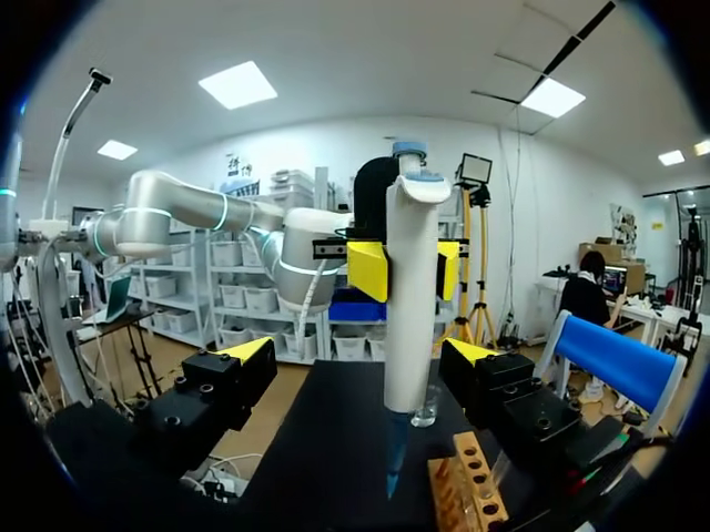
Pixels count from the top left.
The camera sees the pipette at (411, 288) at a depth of 0.3 feet.
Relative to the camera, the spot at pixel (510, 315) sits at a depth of 7.2 feet.
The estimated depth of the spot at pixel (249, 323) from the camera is 7.4 feet.
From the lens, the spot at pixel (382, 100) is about 6.6 feet away.
